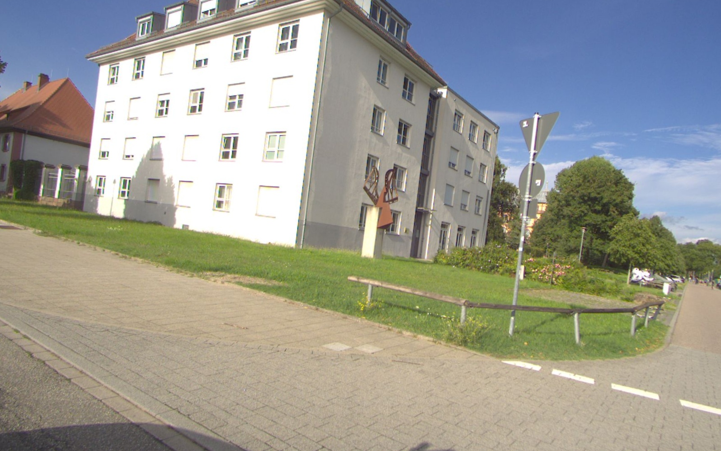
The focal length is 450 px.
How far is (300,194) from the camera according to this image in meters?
21.6

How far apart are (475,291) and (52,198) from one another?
131 feet

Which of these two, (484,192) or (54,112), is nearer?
(484,192)

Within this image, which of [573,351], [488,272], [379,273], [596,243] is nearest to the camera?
[573,351]

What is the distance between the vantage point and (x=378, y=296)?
32.4 ft

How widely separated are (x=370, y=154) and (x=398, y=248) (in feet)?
20.8

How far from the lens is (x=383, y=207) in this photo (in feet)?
69.5

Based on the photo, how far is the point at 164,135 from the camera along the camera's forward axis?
29.6 m

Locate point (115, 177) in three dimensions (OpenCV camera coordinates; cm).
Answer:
(-1753, -329, 3317)

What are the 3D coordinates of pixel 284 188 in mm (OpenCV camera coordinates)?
(-3748, -1719, 22333)

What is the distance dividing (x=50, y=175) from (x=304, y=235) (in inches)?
1258

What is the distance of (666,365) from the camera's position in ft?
22.9

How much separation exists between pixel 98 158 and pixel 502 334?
3611 cm

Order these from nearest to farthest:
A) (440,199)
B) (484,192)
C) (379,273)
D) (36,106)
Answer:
(379,273), (440,199), (484,192), (36,106)

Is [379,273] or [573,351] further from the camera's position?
[379,273]

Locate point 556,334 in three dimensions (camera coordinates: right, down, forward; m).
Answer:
(3.70, 1.97, 8.15)

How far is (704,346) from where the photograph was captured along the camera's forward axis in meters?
9.68

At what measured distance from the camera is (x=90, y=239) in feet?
49.1

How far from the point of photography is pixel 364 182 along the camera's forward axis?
25.2 metres

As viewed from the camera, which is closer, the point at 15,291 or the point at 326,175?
the point at 15,291

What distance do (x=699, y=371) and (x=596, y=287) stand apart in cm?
1616

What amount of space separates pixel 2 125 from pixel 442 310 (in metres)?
56.5

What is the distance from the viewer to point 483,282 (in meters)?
18.1
